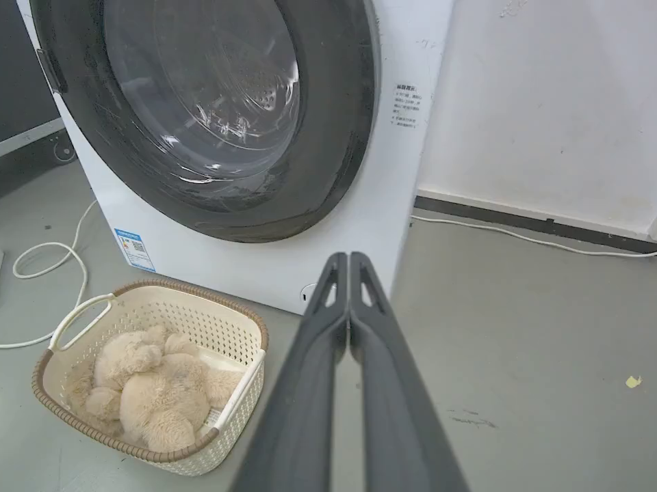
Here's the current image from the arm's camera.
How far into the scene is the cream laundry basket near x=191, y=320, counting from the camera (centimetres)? 61.9 centimetres
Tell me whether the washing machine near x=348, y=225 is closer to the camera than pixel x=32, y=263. yes
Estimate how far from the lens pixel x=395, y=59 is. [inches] 13.8 inches
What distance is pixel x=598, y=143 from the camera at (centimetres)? 78.3 centimetres
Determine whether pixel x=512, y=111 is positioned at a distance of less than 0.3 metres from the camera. no
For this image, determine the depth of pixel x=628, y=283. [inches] 32.1 inches
